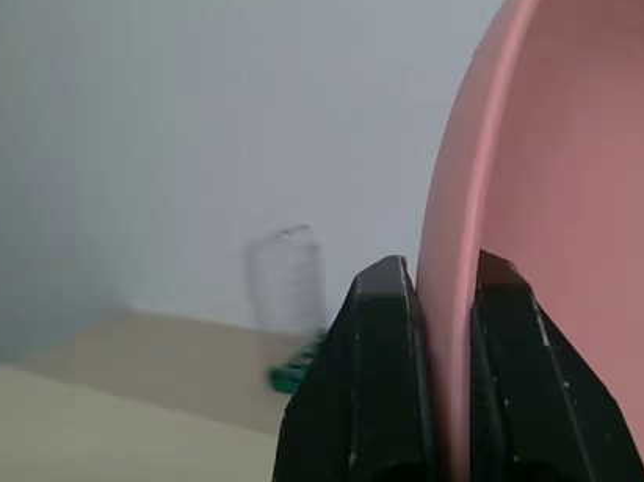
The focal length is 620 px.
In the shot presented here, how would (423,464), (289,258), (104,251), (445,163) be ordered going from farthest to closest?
(104,251), (289,258), (445,163), (423,464)

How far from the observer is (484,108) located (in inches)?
2.91

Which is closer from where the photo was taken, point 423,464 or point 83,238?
point 423,464

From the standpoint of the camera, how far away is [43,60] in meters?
0.87

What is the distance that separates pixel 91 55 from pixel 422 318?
849 mm

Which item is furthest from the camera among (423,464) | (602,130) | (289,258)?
(289,258)

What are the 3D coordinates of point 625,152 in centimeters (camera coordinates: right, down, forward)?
(7.4, -2.2, 14.5)

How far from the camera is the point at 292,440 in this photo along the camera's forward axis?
0.06 m

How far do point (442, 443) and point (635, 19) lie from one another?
0.12m

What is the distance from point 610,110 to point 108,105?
2.574 ft

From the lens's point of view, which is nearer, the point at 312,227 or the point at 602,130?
the point at 602,130

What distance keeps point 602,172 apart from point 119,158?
78.7 centimetres

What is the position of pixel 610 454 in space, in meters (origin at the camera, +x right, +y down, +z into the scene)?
(0.028, 0.021, 0.058)

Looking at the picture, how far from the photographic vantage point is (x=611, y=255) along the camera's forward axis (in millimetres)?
141

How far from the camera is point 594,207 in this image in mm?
137

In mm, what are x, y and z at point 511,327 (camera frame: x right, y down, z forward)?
(21, 10, 67)

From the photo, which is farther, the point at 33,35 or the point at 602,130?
the point at 33,35

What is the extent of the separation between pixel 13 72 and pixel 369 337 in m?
0.98

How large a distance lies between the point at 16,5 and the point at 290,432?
965mm

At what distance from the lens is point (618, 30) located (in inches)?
5.29

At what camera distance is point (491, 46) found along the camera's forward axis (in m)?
0.08

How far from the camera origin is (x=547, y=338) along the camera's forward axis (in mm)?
66

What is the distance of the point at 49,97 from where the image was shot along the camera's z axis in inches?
34.57
